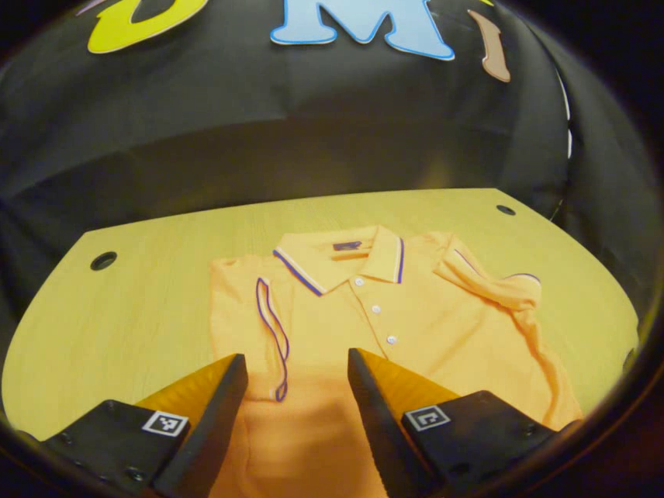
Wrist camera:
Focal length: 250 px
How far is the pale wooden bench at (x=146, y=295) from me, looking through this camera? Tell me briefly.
It's 9.7 inches away.

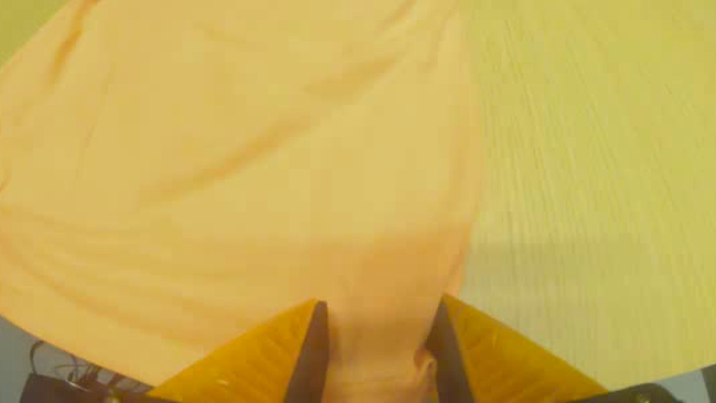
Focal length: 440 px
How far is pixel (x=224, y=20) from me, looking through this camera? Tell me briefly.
It's 10.0 inches away.

